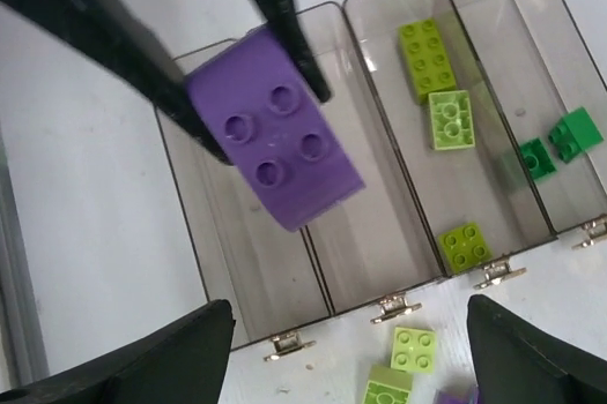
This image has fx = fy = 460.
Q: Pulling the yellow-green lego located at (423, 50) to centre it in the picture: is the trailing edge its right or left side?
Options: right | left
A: right
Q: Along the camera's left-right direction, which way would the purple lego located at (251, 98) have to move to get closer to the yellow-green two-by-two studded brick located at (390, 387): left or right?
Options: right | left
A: right
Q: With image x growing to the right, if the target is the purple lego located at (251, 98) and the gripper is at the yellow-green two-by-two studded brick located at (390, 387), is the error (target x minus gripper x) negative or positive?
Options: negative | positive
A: negative
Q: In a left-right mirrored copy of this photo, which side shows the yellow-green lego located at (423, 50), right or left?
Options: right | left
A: left
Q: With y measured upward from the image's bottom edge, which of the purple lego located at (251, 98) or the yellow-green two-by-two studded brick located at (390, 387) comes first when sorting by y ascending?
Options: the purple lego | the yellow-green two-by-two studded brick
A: the yellow-green two-by-two studded brick
